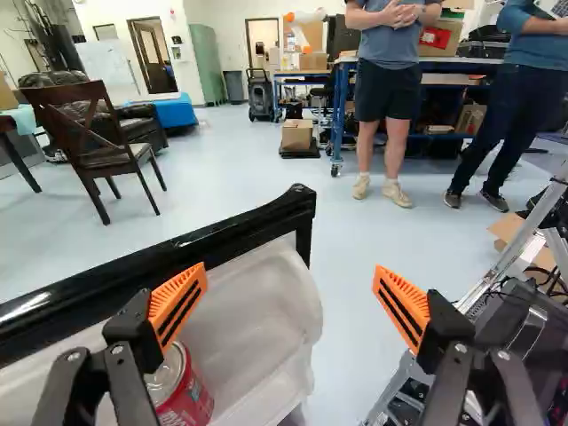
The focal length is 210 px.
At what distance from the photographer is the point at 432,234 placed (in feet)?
4.755

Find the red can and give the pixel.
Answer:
(198, 398)

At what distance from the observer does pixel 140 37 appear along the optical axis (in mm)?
4581

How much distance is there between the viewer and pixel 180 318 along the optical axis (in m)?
0.110

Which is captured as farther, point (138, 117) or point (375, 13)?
point (138, 117)

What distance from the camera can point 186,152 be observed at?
2.843 metres

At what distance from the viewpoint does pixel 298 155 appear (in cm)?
267.8

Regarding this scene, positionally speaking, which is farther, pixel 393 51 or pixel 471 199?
pixel 471 199

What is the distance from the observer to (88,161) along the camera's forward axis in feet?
4.521

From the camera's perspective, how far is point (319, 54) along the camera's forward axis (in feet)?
12.517

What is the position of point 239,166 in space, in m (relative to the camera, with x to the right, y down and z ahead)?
(-0.616, -0.630, 2.439)

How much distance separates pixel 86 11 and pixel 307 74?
4.962 metres

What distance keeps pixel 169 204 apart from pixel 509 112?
2521mm

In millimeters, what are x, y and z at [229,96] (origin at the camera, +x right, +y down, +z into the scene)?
(-1705, -3360, 5686)

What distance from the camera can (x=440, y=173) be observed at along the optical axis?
2.230 meters

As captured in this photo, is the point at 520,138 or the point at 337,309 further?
the point at 520,138

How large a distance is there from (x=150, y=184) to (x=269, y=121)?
2.901 m

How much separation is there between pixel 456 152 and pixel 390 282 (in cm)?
315.2
